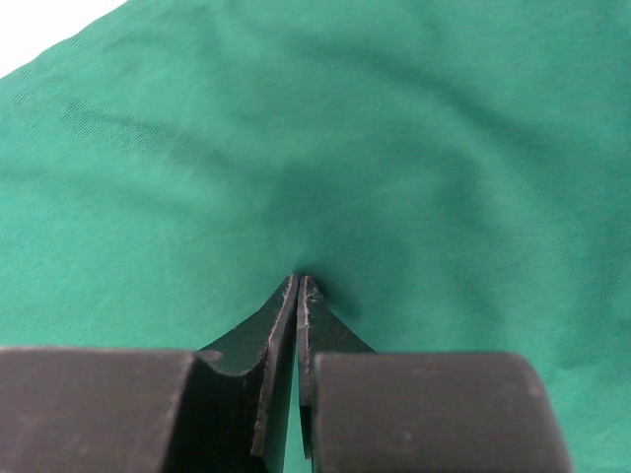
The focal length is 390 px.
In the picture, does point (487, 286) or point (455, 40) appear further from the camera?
point (487, 286)

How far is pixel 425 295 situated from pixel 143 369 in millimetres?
128

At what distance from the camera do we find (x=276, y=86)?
0.130 m

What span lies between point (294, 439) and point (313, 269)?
88mm

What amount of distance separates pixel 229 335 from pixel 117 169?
0.089 m

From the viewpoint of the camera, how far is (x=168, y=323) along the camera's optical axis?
15.7 centimetres

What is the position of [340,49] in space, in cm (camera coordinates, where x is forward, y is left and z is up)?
(12.6, -0.8, 6.3)

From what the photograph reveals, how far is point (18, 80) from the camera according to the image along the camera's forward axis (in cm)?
13.5

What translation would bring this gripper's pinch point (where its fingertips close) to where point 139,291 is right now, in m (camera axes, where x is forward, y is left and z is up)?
(0.004, 0.064, -0.003)

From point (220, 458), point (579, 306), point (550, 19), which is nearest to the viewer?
point (220, 458)

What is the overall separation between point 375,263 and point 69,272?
121 millimetres

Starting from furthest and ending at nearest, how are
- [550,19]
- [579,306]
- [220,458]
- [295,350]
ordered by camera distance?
[579,306] > [550,19] > [295,350] > [220,458]

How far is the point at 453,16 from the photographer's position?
0.122 meters

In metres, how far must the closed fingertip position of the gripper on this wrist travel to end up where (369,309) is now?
0.029

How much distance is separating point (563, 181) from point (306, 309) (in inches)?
3.99

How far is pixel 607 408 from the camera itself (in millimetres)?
155

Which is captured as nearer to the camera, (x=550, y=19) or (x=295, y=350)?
(x=295, y=350)

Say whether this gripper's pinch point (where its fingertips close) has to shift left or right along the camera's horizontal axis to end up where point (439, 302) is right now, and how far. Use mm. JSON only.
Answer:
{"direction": "right", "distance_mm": 54}

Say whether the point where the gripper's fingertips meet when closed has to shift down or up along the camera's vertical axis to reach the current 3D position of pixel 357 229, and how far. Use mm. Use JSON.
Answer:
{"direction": "up", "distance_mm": 21}

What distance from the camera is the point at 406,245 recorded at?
0.467 ft

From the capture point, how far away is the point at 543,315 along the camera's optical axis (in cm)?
14.6

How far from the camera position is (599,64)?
0.123 meters

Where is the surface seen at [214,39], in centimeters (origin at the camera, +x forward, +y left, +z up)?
(12.8, 3.4, 6.8)

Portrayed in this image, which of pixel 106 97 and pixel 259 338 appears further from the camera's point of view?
pixel 106 97

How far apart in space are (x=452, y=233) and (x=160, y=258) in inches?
4.36

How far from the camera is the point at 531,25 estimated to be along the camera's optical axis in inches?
4.76

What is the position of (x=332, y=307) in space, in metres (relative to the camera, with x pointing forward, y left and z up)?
(0.151, -0.007, -0.026)
